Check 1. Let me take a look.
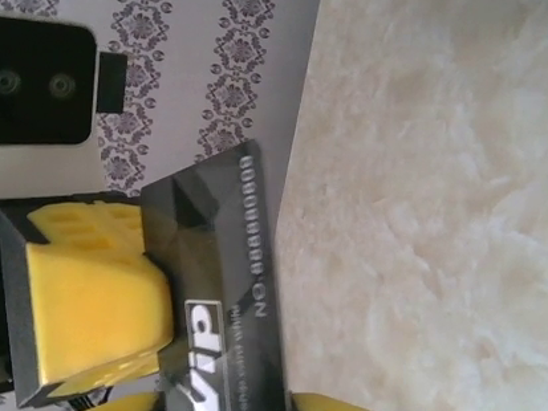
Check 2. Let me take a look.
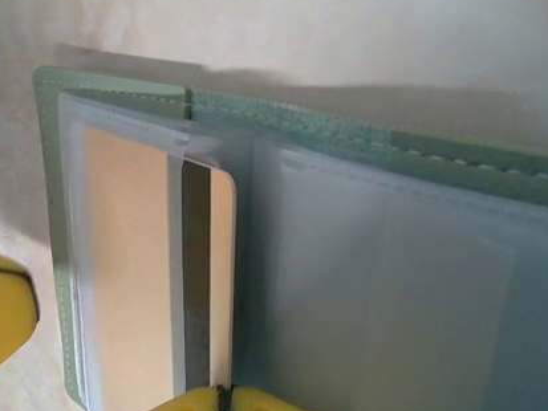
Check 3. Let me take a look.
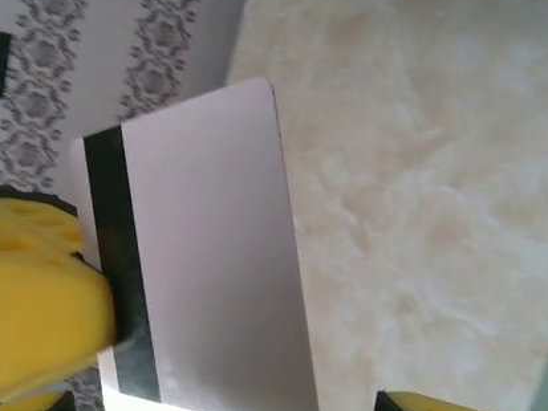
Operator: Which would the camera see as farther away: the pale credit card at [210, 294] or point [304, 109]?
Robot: Point [304, 109] is the farther one.
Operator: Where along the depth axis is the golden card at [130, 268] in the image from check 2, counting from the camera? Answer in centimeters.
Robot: Maybe 11.0cm.
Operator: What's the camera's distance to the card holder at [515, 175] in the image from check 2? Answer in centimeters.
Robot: Close to 6.2cm.
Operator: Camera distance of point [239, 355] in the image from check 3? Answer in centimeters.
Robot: It's about 9.0cm away.
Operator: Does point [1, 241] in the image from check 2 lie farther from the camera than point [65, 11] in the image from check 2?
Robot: Yes
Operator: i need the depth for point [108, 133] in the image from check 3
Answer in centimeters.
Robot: Approximately 10.3cm.
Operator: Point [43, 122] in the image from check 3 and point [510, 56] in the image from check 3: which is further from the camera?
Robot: Point [43, 122] in the image from check 3 is farther.
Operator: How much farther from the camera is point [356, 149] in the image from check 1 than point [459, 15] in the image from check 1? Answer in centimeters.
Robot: 11.1cm farther.
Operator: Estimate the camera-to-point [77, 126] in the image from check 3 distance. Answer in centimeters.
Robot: Around 61.8cm.
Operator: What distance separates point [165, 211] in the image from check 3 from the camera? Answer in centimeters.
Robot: 9.7cm, roughly.
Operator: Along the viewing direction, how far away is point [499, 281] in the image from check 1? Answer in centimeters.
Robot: About 33.2cm from the camera.
